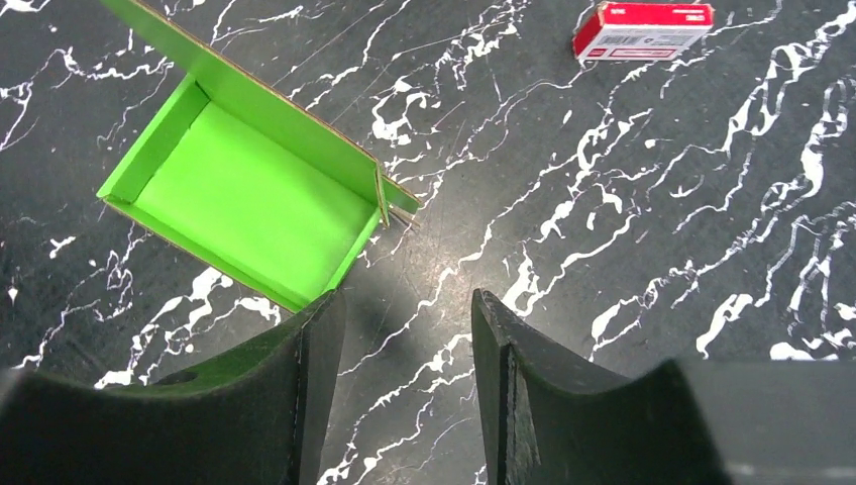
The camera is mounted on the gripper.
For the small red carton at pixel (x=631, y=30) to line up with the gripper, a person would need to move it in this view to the left.
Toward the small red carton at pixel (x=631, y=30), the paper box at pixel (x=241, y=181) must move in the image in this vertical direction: up.
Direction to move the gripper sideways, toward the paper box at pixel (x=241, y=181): left.
